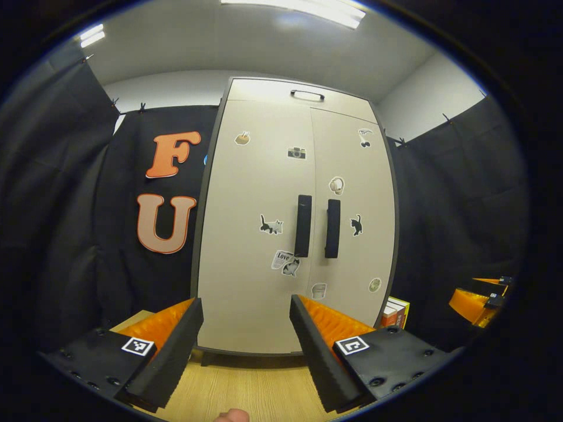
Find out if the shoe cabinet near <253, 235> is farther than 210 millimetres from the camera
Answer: Yes.
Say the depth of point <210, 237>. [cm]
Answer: 38.4 centimetres.
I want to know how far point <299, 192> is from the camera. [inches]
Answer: 16.8 inches.
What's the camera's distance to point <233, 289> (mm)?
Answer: 372 millimetres.
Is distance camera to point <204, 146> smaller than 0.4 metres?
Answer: No.
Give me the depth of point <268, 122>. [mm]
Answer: 456 millimetres.
